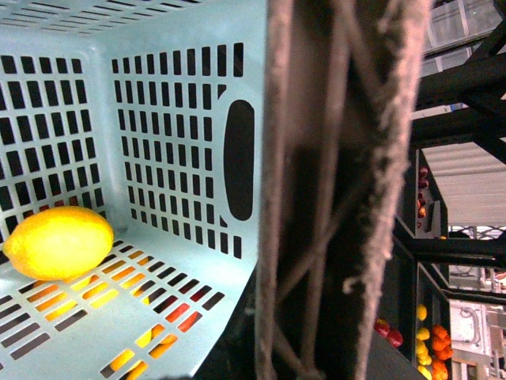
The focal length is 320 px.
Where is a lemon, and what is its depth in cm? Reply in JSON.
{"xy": [58, 243], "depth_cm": 24.7}
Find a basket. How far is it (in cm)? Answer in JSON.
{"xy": [130, 99], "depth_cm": 29.1}
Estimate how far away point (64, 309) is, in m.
0.253
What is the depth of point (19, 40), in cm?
24.3
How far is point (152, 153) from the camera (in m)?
0.298
